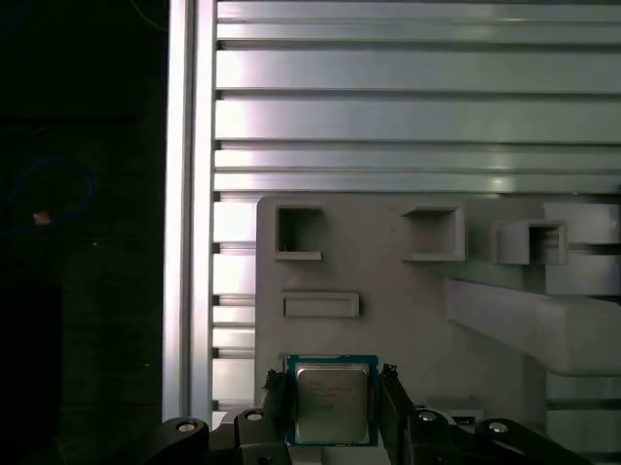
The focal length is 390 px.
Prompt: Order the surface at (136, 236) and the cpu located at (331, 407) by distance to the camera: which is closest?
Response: The cpu located at (331, 407)

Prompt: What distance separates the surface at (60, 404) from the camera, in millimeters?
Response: 1120 millimeters

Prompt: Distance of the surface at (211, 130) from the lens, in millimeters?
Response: 296 millimeters

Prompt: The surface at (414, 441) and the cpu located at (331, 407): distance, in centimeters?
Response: 6 centimeters

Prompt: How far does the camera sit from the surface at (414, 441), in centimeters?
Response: 10 centimeters

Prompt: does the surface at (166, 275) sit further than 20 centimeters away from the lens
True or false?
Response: True

